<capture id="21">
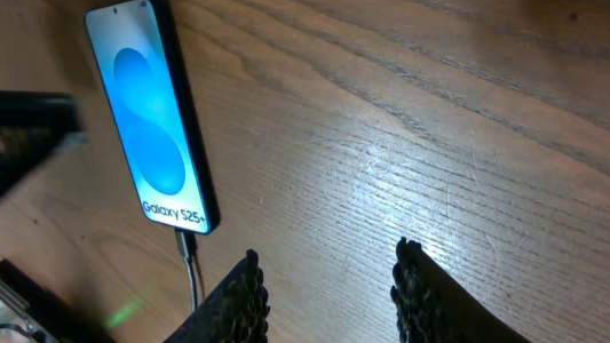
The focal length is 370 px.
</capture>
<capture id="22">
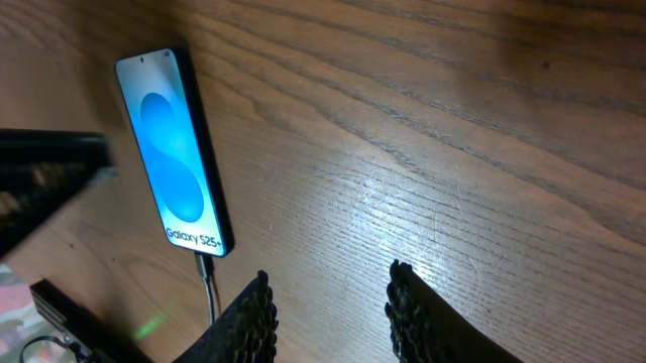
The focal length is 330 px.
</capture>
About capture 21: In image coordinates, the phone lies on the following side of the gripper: left.
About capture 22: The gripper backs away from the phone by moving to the right.
